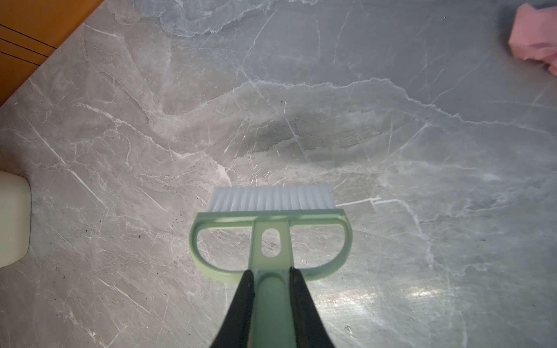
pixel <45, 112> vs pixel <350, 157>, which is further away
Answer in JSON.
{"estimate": "pixel <45, 112>"}
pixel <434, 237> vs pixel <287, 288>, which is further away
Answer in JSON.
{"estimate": "pixel <434, 237>"}
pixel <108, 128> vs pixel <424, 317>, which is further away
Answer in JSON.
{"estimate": "pixel <108, 128>"}
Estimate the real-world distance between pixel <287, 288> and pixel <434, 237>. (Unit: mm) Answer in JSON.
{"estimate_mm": 159}
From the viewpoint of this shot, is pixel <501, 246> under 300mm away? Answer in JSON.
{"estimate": true}
